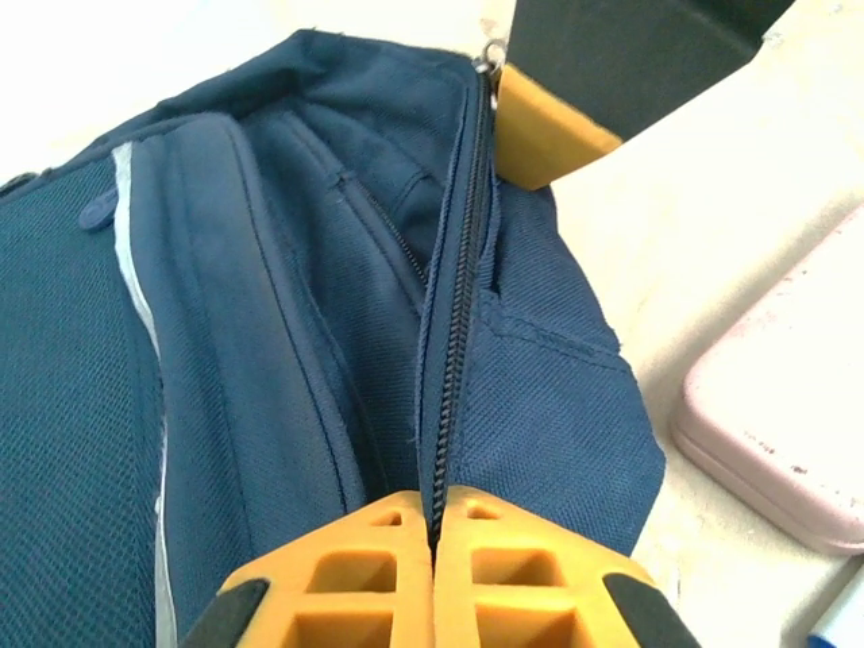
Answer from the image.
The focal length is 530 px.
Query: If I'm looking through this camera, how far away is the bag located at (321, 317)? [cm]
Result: About 16.1 cm from the camera.
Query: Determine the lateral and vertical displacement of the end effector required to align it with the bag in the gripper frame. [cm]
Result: Move 3.3 cm to the left and 0.2 cm up to align with the bag.
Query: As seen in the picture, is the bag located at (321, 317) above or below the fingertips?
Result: In the picture, the bag located at (321, 317) is above the fingertips.
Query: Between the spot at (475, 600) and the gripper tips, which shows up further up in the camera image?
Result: The gripper tips are further up in the camera image.
